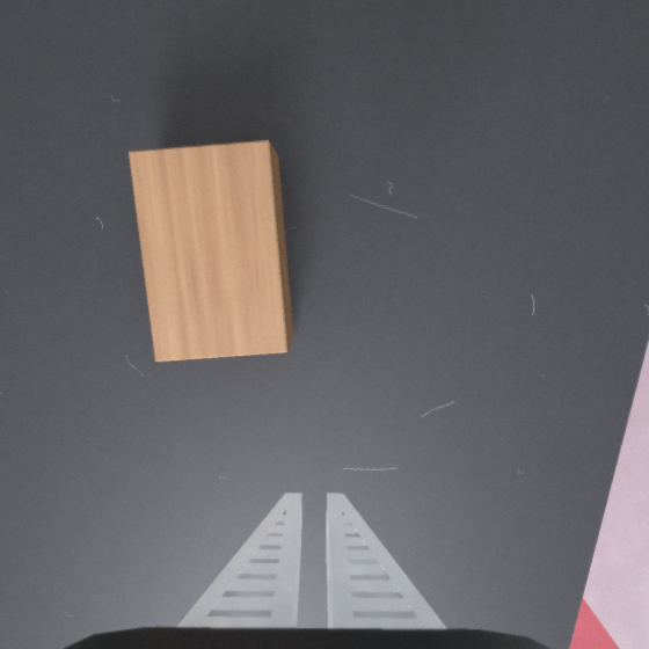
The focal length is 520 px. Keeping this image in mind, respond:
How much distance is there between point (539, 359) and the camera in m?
0.20

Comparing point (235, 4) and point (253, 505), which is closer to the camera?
point (235, 4)

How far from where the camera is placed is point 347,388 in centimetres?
20.0

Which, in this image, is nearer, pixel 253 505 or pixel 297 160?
pixel 297 160

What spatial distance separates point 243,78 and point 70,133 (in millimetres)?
66

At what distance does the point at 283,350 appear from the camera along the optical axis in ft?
0.55

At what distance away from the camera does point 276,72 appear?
0.18m

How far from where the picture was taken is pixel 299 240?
0.19m

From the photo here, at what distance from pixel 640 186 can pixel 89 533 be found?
251 mm

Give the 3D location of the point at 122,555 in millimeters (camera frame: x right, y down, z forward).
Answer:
(-83, 95, 212)

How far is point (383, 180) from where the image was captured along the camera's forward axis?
7.41 inches

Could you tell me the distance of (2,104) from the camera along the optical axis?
0.609ft

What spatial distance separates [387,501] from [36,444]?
0.14 meters

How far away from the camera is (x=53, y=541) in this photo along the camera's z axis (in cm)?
21.1

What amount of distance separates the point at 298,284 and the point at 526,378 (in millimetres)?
95

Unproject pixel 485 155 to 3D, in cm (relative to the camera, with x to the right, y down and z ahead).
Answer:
(5.8, -6.1, 18.7)

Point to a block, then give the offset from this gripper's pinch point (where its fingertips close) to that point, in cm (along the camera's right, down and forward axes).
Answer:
(213, 249), offset (-3.2, -7.1, 3.5)
